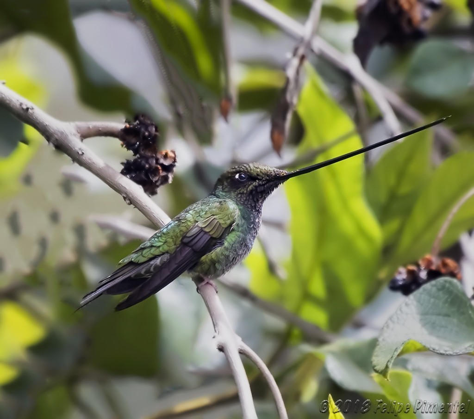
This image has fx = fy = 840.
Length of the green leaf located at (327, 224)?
roughly 6.2 inches
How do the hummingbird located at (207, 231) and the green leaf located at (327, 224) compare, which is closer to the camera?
the hummingbird
